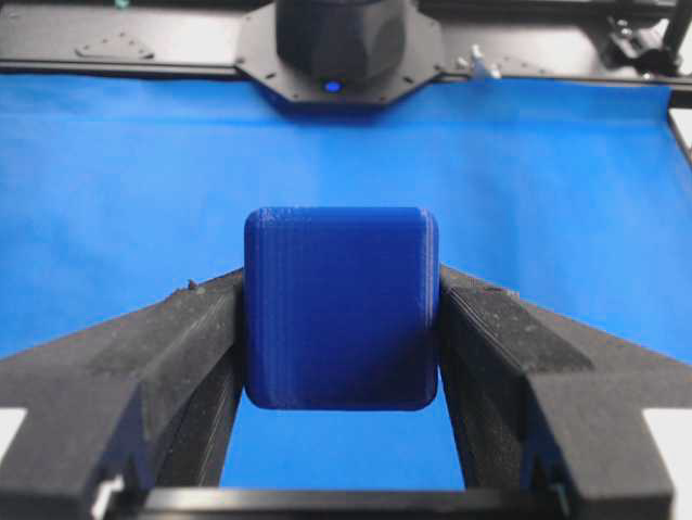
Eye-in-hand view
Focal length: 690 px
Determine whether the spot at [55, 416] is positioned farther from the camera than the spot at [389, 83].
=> No.
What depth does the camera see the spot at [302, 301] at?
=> 13.8 cm.
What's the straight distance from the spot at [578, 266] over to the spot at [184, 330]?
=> 46.3 cm.
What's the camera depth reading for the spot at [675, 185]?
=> 59.4 cm.
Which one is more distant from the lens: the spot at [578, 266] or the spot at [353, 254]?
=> The spot at [578, 266].
